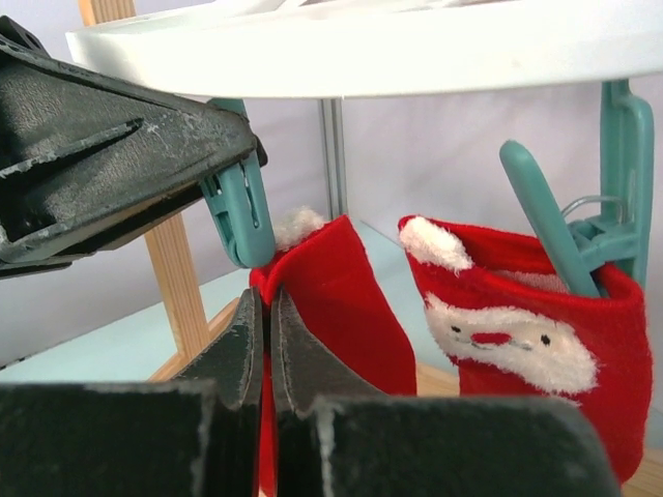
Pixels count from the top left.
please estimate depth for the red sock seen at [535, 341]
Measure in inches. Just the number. 5.4
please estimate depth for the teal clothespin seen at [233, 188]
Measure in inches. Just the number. 5.7
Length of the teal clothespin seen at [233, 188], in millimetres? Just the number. 33
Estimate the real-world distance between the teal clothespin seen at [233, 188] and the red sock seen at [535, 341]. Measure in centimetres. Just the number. 10.6
